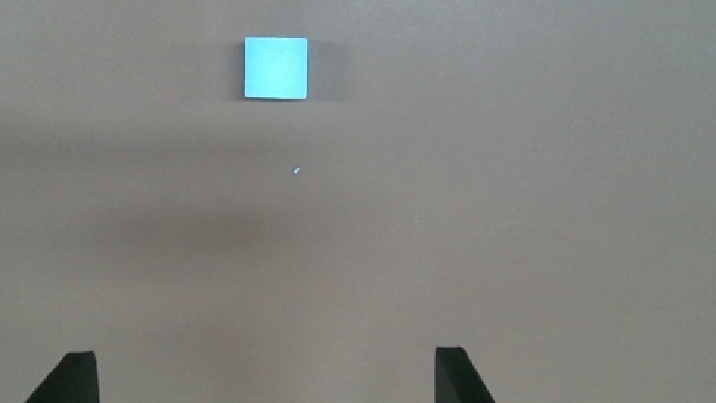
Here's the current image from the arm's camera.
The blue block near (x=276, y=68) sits 0.42 m from the gripper's fingertips.
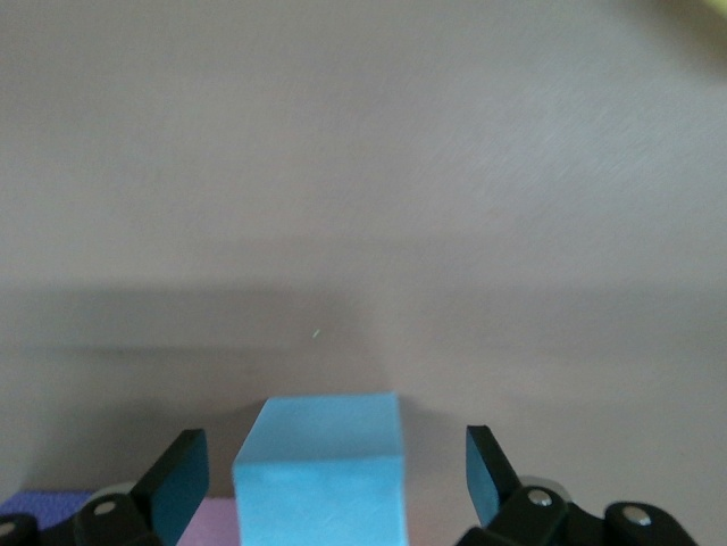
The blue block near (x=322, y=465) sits 0.03 m from the gripper's fingertips.
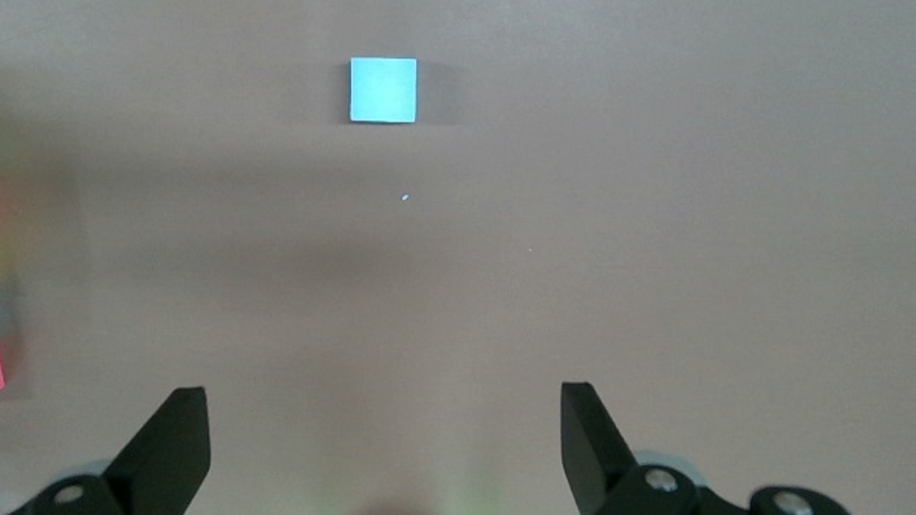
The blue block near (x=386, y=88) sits 0.42 m from the gripper's fingertips.
